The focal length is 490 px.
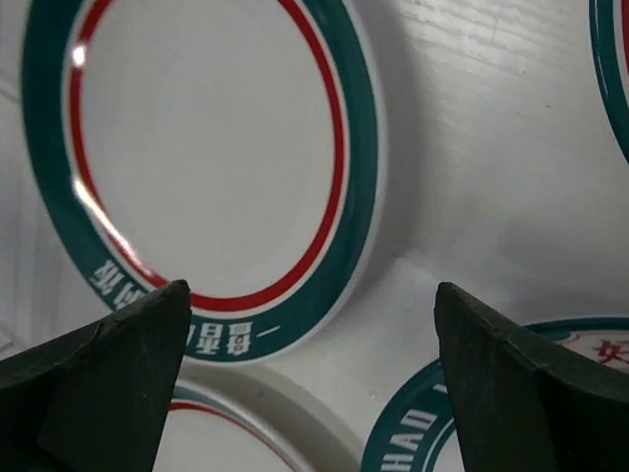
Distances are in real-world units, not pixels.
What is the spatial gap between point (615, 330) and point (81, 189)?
267 millimetres

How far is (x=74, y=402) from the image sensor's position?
0.276 feet

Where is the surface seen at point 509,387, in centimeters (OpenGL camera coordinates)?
(3.4, -2.7, -8.5)

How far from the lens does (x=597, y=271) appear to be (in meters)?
0.158

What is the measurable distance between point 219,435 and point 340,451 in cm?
8.0

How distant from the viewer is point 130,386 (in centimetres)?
10.7

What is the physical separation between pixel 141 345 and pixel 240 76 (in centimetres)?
13.7

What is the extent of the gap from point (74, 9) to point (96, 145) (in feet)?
0.226

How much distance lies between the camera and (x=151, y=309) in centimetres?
12.0

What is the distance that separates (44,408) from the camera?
0.247 feet

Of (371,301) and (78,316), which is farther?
(78,316)

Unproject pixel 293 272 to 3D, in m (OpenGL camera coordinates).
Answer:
(-0.009, -0.016, -0.220)

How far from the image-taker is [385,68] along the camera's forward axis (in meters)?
0.179

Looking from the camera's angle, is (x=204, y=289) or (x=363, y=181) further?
(x=204, y=289)

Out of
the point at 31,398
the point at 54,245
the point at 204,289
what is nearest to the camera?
the point at 31,398

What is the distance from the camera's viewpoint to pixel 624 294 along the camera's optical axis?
0.155m

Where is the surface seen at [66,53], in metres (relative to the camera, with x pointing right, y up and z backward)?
(-0.132, 0.097, -0.262)

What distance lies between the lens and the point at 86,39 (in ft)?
0.838

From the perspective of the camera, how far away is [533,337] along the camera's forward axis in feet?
0.318

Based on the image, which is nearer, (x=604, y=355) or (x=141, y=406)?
(x=141, y=406)

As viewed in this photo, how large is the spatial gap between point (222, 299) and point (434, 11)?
163mm

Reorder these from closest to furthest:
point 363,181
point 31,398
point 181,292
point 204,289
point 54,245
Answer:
point 31,398 < point 181,292 < point 363,181 < point 204,289 < point 54,245

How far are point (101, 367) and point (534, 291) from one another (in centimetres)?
14.0
